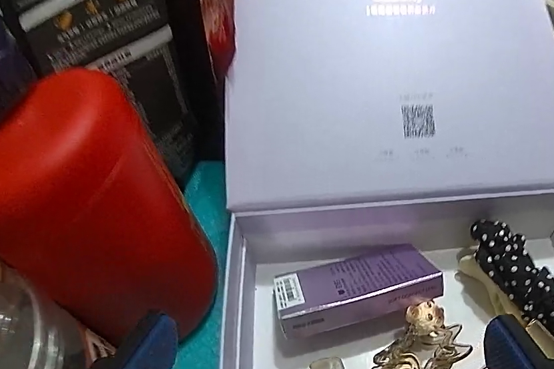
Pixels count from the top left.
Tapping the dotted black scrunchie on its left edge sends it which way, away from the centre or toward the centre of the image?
away from the centre
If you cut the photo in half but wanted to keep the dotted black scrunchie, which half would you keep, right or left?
right
